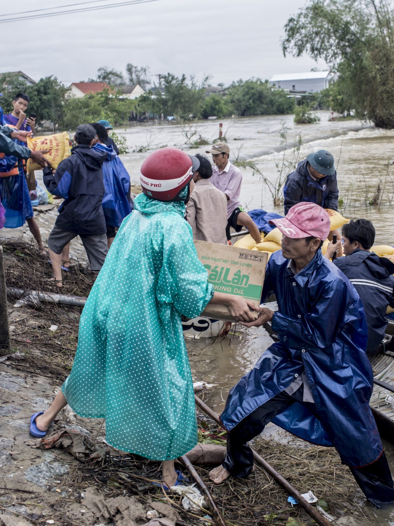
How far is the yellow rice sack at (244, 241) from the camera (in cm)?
733.2
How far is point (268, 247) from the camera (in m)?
6.801
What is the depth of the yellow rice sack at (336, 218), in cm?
704.7
